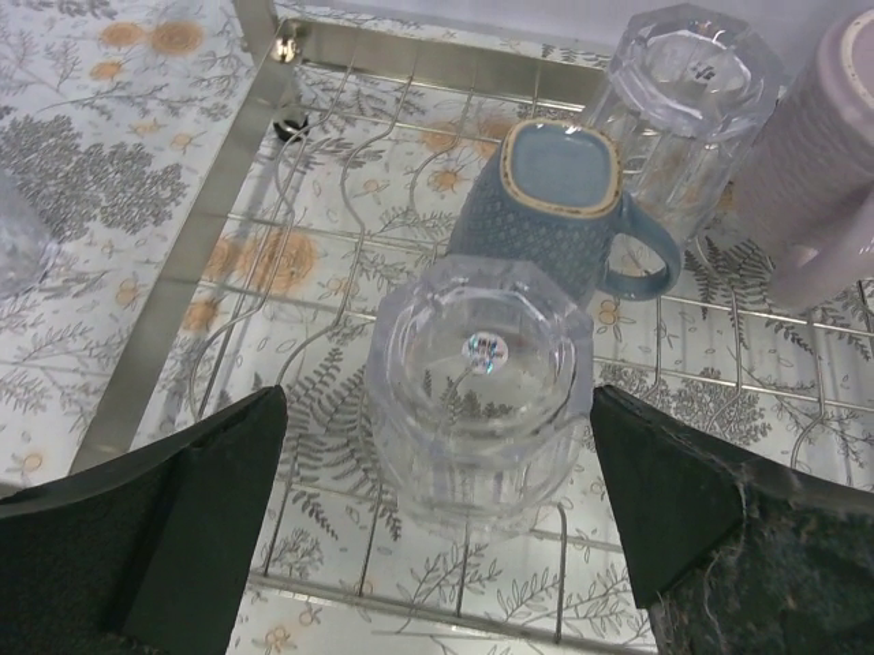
Is the pale lilac mug closer to the image's right edge than to its left edge? Return JSON.
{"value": "yes"}
A horizontal scan of the image sees the pale lilac mug before the grey-blue cup. At which edge, right or left, does the scan finish? Return JSON.
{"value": "left"}
